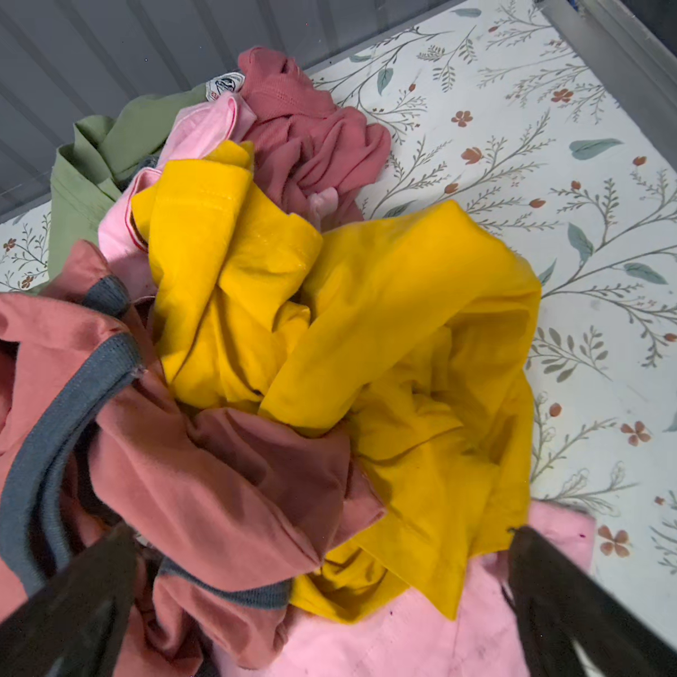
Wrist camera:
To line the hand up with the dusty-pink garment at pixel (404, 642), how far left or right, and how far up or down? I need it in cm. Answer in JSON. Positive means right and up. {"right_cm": 4.3, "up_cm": -13.1}
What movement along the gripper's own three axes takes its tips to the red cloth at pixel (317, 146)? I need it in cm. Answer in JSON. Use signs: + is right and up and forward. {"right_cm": -0.1, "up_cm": 7.4, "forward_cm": 26.1}
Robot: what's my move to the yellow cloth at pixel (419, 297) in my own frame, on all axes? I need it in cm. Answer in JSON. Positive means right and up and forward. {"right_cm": 4.8, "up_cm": 1.8, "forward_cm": 10.8}
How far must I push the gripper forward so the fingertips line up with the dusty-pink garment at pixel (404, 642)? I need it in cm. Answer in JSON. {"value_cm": 4.3}
